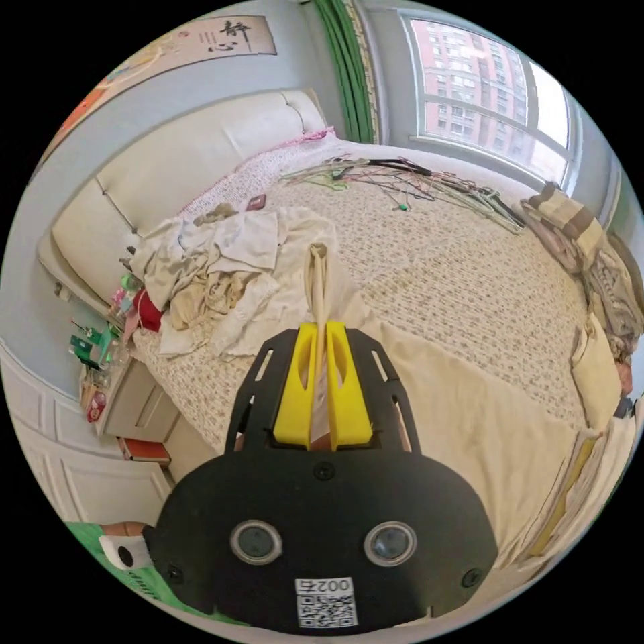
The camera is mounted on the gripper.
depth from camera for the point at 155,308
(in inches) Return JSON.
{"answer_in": 16.1}
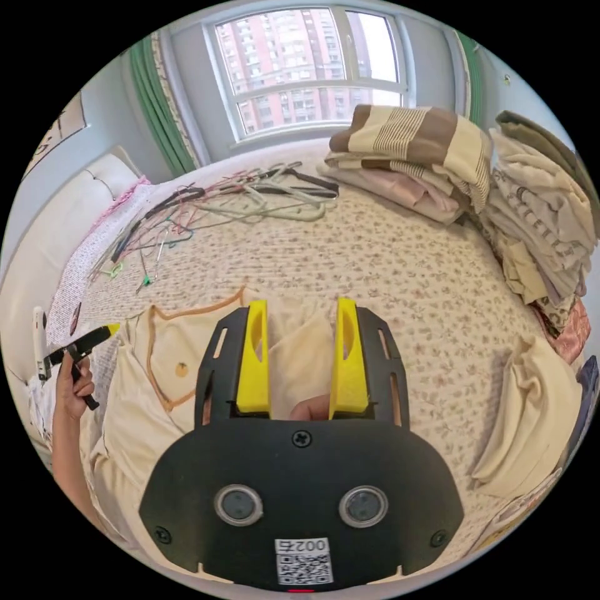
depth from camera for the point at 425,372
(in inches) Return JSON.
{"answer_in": 6.7}
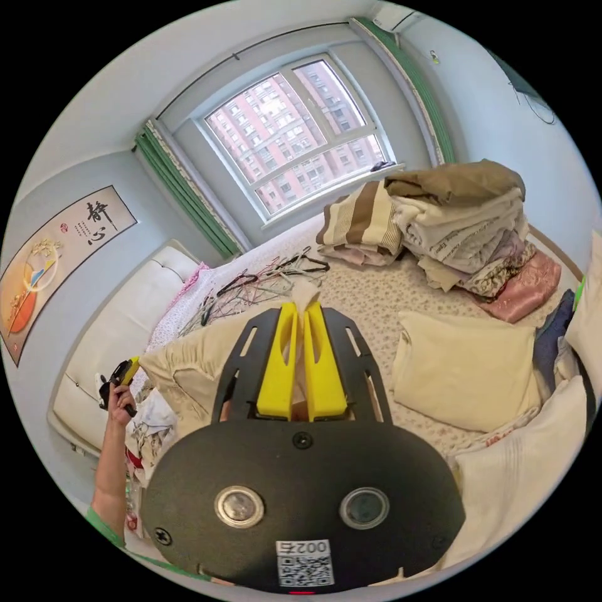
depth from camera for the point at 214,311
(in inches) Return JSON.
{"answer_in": 44.0}
